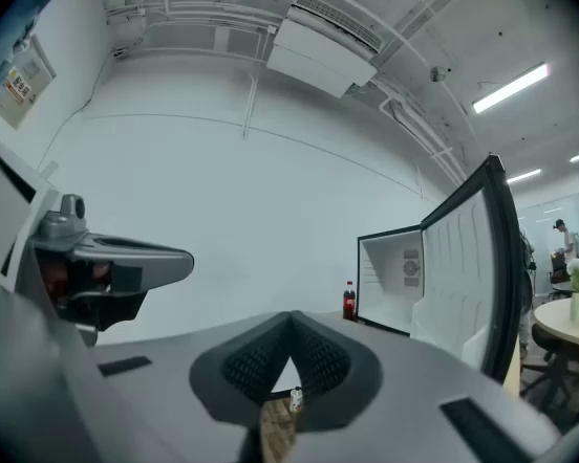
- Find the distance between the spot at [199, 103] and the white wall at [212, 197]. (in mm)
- 903 millimetres
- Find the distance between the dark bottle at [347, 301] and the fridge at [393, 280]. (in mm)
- 325 millimetres
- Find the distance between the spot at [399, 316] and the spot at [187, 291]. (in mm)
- 1236 millimetres
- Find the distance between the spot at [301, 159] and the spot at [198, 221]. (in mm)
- 942 millimetres
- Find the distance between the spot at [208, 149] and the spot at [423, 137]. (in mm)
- 2696 millimetres
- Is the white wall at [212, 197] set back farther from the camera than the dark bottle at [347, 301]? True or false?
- True
